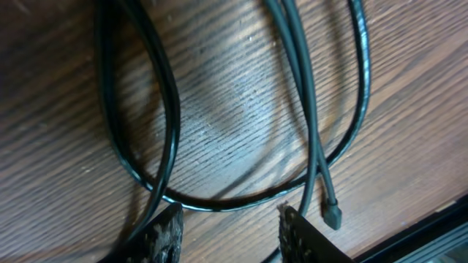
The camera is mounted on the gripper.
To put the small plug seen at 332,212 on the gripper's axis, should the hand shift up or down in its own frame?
down
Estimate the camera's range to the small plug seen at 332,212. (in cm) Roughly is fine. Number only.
17
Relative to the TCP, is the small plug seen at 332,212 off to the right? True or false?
True
